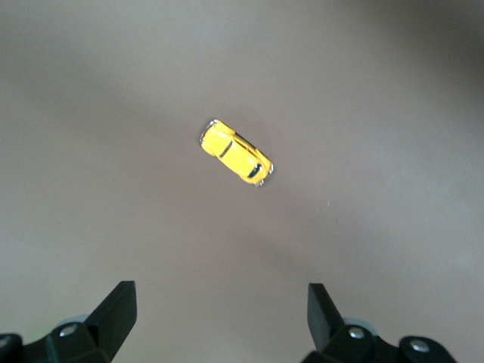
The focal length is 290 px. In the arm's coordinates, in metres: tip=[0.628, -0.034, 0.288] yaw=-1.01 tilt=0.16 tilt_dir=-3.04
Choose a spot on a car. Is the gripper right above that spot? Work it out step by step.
Car: at (236, 153)
Going straight down, the gripper lands at: (247, 179)
Offset right in the image ≈ -0.014 m
Offset up in the image ≈ 0.036 m
Image right, in the arm's axes = (cos(yaw), sin(yaw)) = (cos(-1.01), sin(-1.01)) = (0.532, -0.847)
Image up, in the arm's axes = (-sin(yaw), cos(yaw)) = (0.847, 0.532)
Move = offset right × image right + offset up × image up = -0.014 × (0.532, -0.847) + 0.036 × (0.847, 0.532) = (0.023, 0.031) m
New position = tip + move = (0.628, -0.034) + (0.023, 0.031) = (0.651, -0.003) m
Distance to move = √(0.023² + 0.031²) = 0.039 m
Lined up (within 0.02 m)? 0.039 ≥ 0.02, so no
